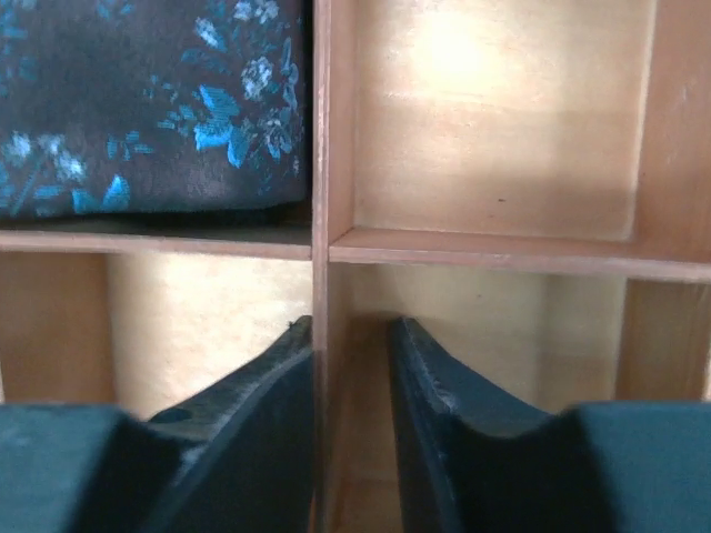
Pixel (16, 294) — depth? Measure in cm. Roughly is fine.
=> 12 centimeters
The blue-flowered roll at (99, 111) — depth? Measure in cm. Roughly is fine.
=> 7 centimeters
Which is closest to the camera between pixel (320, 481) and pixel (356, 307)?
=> pixel (320, 481)
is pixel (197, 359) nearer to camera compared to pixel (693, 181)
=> no
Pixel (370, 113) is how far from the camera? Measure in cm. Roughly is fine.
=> 14 centimeters
